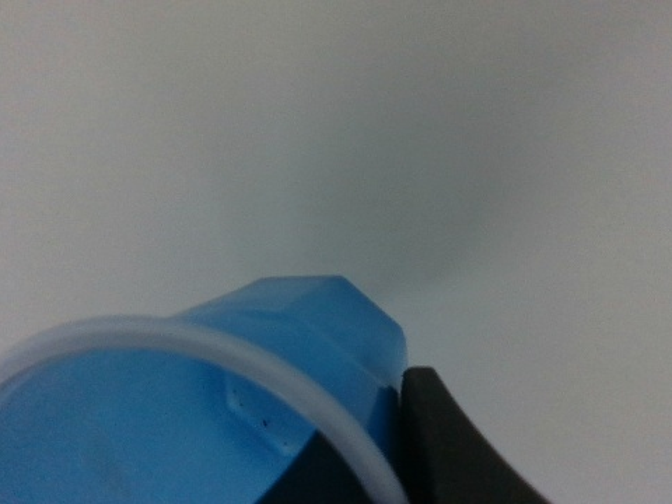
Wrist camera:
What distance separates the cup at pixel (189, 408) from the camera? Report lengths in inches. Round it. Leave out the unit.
7
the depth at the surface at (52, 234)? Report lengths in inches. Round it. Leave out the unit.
8
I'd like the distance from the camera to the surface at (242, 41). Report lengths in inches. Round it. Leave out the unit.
7
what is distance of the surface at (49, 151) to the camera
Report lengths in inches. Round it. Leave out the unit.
8
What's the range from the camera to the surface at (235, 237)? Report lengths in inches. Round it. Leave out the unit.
8
